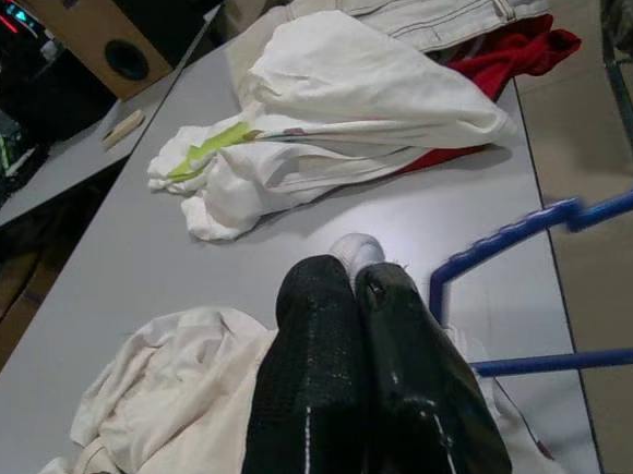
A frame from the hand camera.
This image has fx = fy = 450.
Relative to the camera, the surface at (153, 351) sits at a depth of forty-two centimetres.
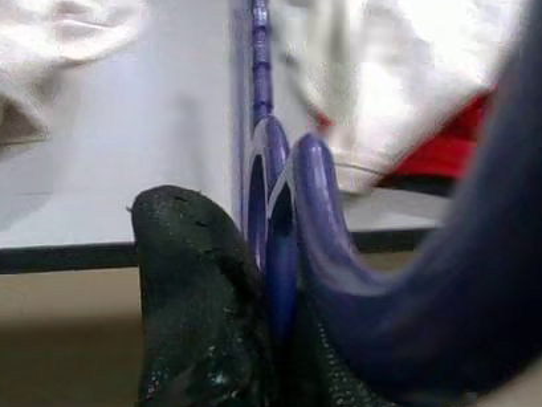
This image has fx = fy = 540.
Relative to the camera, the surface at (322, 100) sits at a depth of thirty-three centimetres.
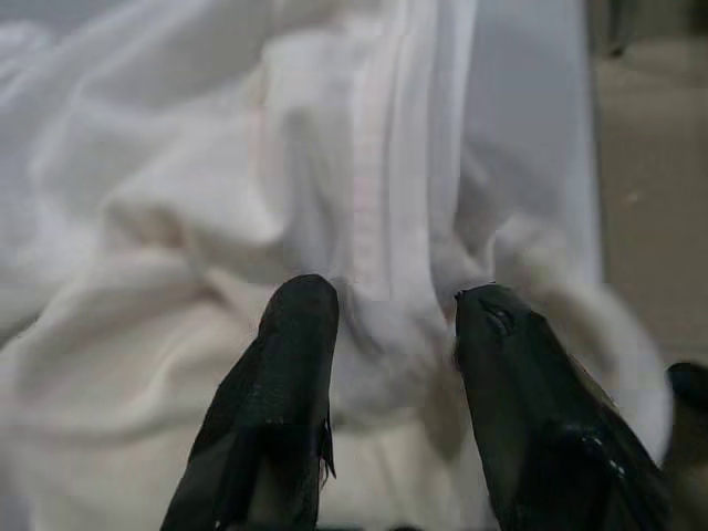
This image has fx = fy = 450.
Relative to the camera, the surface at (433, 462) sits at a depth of eleven centimetres.
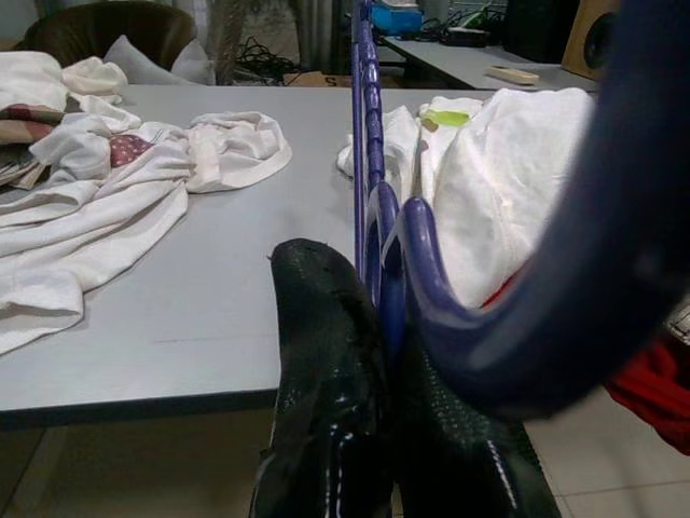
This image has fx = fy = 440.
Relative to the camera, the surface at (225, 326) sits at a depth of twenty-eight centimetres.
